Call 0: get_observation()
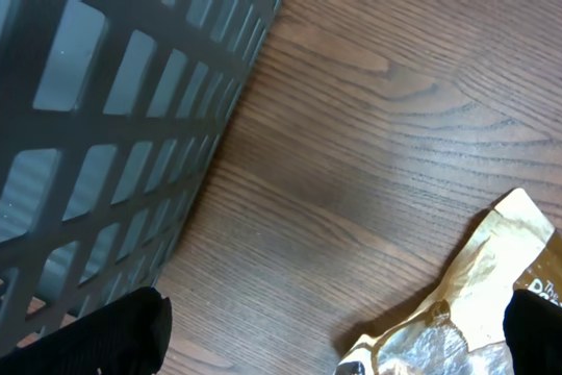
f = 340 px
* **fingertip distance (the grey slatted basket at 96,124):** 8 centimeters
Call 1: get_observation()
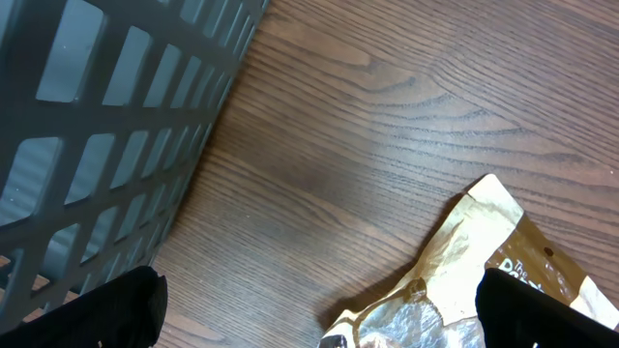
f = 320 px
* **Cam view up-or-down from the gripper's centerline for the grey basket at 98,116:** up
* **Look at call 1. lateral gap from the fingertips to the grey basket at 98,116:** left by 7 centimeters
